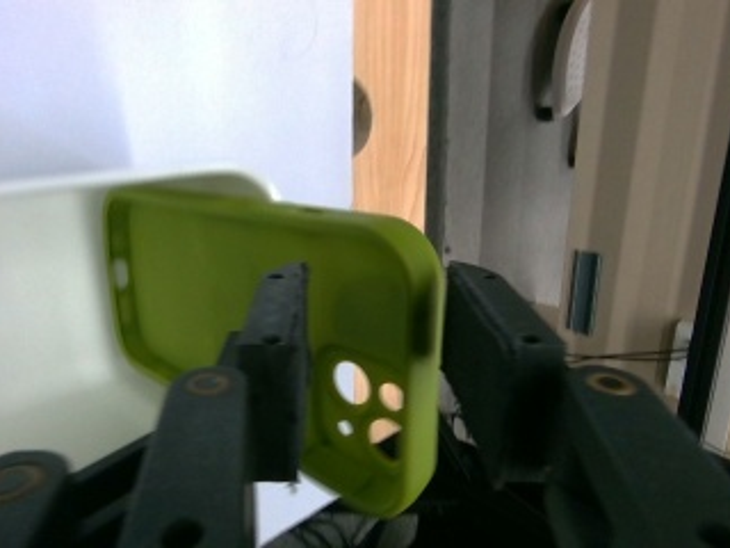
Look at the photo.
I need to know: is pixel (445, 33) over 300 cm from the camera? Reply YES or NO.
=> NO
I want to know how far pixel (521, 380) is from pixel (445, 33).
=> Looks like 140.3 cm.
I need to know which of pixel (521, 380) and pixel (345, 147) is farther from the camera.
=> Pixel (345, 147) is further.
